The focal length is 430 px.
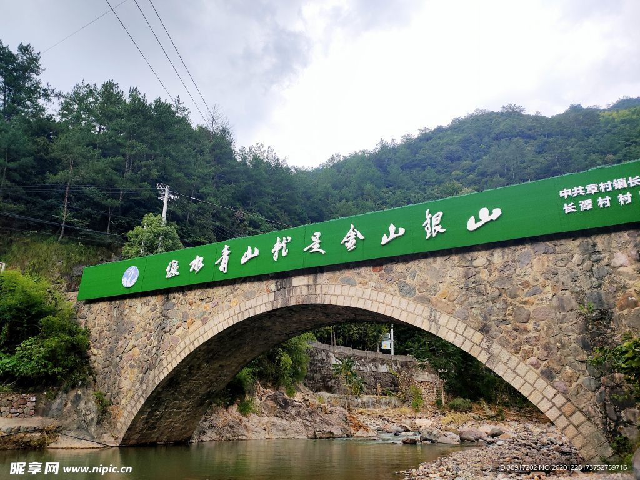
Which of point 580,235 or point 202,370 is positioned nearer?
point 580,235

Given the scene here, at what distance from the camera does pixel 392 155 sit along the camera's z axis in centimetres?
5069

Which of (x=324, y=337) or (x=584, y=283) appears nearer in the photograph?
(x=584, y=283)

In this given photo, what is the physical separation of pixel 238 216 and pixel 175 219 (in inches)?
157

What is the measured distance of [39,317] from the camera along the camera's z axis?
11406mm

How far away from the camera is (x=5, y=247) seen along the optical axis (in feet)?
59.3

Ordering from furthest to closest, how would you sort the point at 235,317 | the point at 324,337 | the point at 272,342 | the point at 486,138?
the point at 486,138 > the point at 324,337 > the point at 272,342 > the point at 235,317

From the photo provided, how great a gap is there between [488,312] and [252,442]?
1028 cm

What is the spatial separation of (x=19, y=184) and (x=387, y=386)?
75.0 feet

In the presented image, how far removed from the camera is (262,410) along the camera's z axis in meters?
16.3

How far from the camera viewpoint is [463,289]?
6.56 metres

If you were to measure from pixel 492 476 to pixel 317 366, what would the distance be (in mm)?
17996

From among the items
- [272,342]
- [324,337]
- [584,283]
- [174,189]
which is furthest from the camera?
[324,337]

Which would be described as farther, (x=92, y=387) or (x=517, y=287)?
(x=92, y=387)

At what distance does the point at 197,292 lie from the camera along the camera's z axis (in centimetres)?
978

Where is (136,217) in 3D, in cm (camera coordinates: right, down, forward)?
(-938, -117, 2205)

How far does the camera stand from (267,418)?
1594 centimetres

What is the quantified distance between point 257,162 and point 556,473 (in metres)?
26.9

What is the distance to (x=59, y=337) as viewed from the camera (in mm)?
10875

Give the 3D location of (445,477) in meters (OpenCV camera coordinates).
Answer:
(2.00, 3.78, 6.88)

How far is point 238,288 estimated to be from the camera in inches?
359

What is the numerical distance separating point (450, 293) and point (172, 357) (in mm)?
6259

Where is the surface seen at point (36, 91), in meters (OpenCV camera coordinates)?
(-14.50, -7.59, 22.06)
